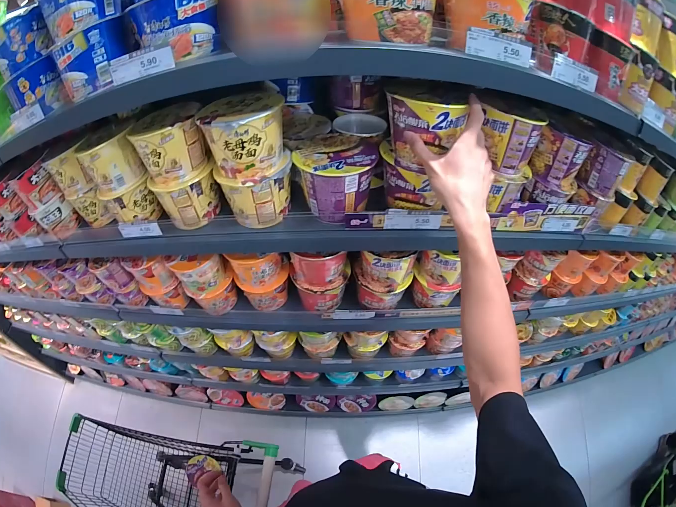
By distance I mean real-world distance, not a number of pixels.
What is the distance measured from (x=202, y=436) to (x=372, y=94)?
169.1 cm

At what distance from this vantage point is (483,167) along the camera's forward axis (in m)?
0.364

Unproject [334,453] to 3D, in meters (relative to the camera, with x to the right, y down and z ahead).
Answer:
(0.010, 0.995, 1.303)

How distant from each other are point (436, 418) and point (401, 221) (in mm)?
1255

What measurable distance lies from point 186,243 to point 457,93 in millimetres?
560

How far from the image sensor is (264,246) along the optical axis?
58.2 centimetres

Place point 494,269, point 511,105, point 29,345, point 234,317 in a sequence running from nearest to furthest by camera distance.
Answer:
point 494,269 → point 511,105 → point 234,317 → point 29,345

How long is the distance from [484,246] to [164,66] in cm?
46.3

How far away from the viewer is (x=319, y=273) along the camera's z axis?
0.658 metres

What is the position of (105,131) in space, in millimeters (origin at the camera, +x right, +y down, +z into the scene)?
(-431, -241, 424)

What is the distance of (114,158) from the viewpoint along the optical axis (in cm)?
39.8

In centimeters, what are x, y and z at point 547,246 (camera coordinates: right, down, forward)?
(48.3, -2.1, 58.5)

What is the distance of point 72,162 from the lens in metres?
0.401

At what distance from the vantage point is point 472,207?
0.362 metres

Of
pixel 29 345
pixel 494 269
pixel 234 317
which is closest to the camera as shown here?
pixel 494 269

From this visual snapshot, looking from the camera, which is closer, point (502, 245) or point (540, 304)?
point (502, 245)

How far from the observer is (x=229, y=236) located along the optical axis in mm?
559

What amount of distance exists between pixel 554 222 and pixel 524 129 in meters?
0.237

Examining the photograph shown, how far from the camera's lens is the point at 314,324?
737mm

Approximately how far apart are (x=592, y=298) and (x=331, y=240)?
2.962 feet

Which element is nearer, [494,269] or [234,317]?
[494,269]

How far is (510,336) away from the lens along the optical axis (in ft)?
1.133

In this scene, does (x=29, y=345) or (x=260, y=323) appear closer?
(x=260, y=323)
